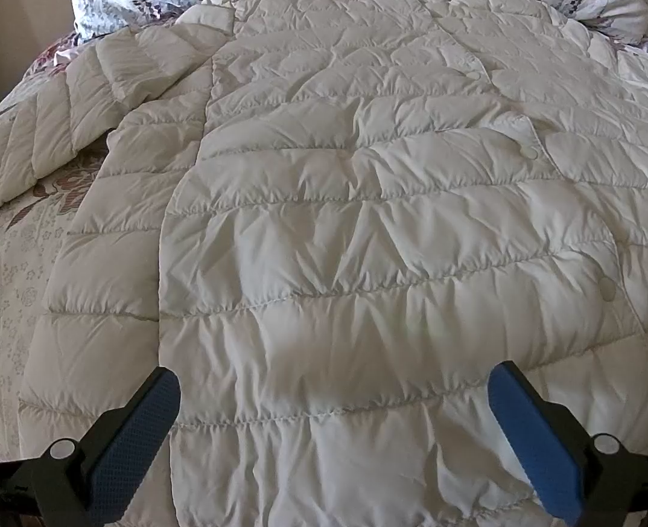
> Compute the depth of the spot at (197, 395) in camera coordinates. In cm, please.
12.6 cm
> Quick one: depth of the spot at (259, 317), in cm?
13.5 cm
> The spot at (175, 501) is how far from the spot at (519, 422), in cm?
11.8 cm
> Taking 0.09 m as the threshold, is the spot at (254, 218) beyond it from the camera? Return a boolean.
true
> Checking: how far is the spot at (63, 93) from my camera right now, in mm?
257 mm
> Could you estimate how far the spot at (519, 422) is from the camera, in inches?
3.2 in
